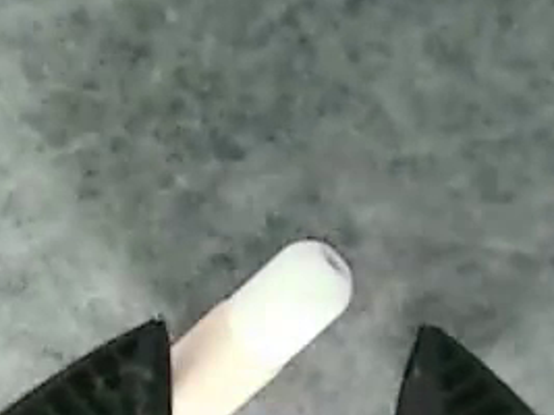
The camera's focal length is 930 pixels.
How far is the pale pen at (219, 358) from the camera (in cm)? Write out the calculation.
Physical size ≈ 1.2 cm
Opposite edges: (192, 328), (253, 397)
Size in pixels = sqrt((253 - 192)^2 + (397 - 328)^2) = 92 px
Depth = focal length * physical size / size in pixels = 930 * 1.2 / 92 = 12.1 cm
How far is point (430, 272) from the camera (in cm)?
12.2
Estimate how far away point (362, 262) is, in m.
0.12
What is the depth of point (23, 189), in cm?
13.2
